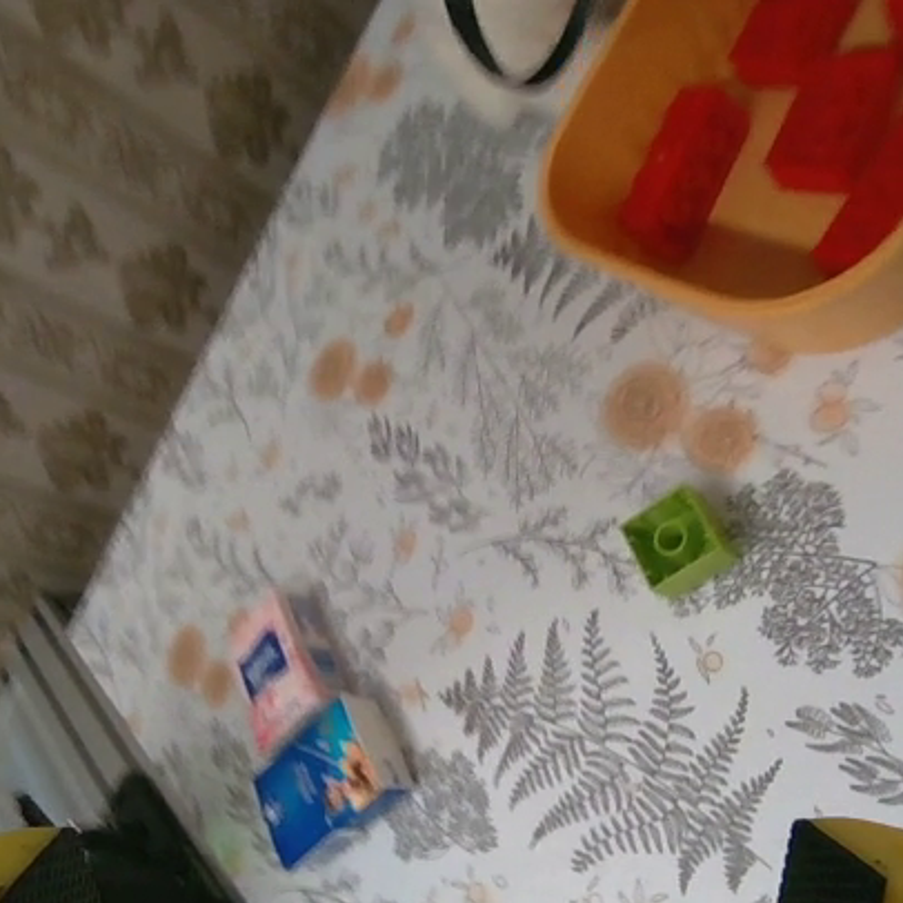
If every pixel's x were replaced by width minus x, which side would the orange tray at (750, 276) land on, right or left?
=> Left
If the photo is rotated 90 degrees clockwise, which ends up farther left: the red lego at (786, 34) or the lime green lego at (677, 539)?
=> The lime green lego
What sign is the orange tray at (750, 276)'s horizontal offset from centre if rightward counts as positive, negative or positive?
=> Positive
